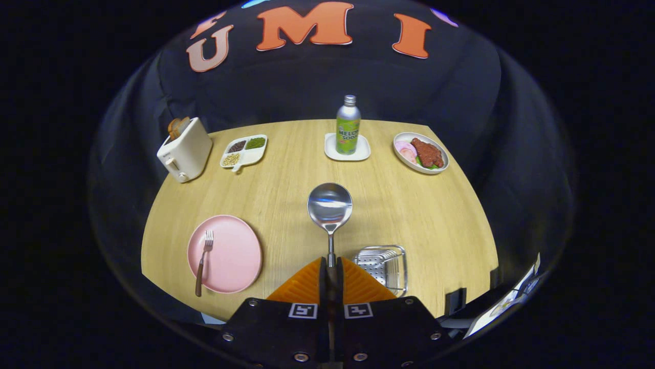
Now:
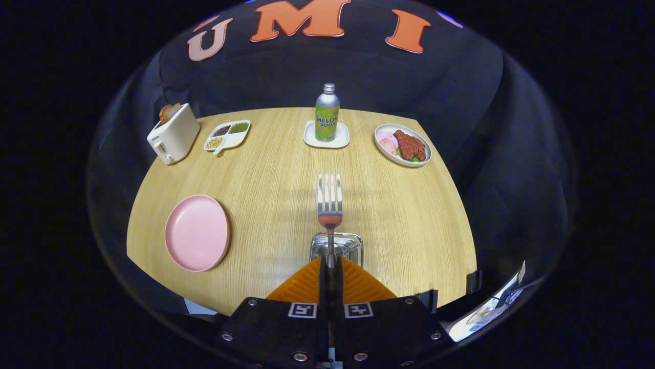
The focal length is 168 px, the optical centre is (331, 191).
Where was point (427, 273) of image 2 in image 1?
[456, 273]
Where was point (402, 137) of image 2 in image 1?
[420, 145]
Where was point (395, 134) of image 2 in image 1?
[412, 142]
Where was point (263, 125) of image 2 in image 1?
[281, 139]
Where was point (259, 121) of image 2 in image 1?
[275, 135]
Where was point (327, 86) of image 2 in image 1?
[348, 98]
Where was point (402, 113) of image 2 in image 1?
[415, 120]
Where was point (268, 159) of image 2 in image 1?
[292, 174]
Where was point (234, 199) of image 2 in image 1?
[261, 218]
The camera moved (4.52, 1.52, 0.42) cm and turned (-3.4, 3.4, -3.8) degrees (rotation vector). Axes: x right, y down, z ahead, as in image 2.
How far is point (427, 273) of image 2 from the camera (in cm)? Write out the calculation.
In image 1: (456, 273)
Lens distortion: too large to triangulate
Depth ≈ 28.7 cm
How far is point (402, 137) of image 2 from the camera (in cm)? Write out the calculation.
In image 1: (420, 145)
Lens distortion: too large to triangulate
Depth ≈ 48.6 cm
